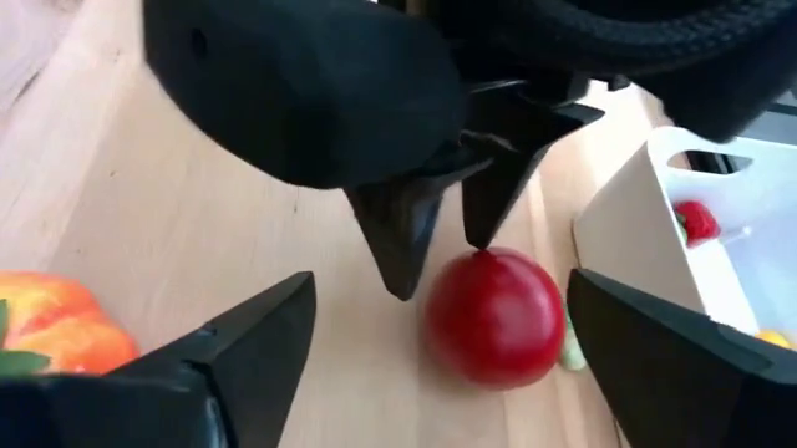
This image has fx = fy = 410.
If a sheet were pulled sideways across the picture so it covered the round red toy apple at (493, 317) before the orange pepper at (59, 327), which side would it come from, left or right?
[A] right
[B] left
A
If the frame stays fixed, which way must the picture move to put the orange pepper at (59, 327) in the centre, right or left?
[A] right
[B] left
A
